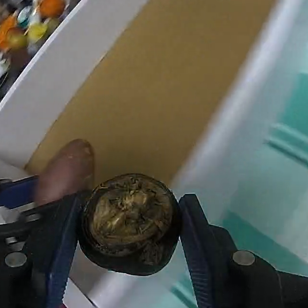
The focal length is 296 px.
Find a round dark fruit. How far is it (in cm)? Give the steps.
Pixel: (131, 224)
Edges: (83, 209), (178, 239)
Apparent size = √((178 − 83)² + (239 − 209)²) = 100 px
Real size ≈ 3.9 cm
Depth = focal length × real size ÷ apparent size = 296 × 3.9 ÷ 100 = 11.5 cm
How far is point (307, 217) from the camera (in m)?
0.223
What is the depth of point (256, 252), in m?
0.236
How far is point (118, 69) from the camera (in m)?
0.446
